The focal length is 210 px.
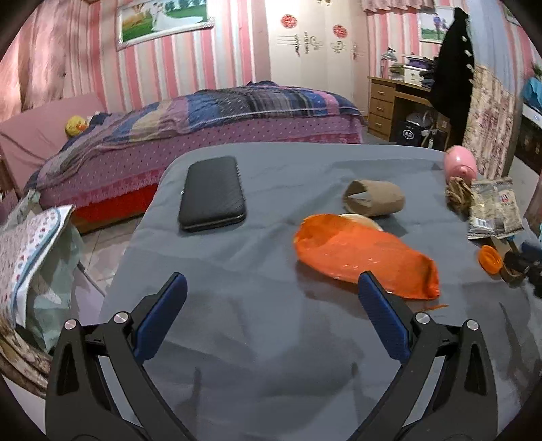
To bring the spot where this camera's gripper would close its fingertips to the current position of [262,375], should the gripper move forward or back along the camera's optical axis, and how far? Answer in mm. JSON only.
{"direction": "back", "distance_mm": 22}

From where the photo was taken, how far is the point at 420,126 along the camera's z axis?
1650 mm

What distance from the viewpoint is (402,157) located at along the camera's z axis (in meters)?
0.335

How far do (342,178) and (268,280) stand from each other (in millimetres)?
187

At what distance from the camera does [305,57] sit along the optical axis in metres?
2.003

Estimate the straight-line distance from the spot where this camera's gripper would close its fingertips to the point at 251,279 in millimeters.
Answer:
48

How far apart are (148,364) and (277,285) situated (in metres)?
0.127

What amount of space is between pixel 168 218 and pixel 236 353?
0.610 feet

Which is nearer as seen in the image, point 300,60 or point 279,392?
point 279,392

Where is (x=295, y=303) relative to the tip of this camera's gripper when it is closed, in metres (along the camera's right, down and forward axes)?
(0.020, 0.033, 0.023)

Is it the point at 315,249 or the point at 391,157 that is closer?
the point at 315,249

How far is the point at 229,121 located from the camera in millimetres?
926

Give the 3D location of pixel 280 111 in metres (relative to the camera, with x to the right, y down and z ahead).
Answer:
(0.048, -0.533, 0.980)

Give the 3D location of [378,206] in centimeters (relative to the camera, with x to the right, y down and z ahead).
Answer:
(11.3, -0.9, 20.0)

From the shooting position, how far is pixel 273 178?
11.64 inches

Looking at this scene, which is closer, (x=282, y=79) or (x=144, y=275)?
(x=144, y=275)

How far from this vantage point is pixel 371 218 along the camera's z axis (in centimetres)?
22.6

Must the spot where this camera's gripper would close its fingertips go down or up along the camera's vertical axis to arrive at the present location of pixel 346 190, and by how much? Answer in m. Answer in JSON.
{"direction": "up", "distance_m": 0.066}

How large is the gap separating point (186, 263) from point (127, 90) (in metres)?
3.052

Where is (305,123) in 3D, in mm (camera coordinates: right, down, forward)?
(190, -503, 1060)

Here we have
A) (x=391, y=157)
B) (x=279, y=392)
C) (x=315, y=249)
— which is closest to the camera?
(x=279, y=392)

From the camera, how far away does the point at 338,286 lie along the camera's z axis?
162mm

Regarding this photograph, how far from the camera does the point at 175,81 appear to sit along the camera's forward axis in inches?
84.85

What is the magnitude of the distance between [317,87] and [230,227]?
107.29 inches

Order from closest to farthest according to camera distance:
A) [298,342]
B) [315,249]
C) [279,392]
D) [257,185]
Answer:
[279,392] < [298,342] < [315,249] < [257,185]

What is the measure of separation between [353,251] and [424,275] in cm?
7.1

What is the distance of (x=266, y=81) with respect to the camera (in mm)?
2162
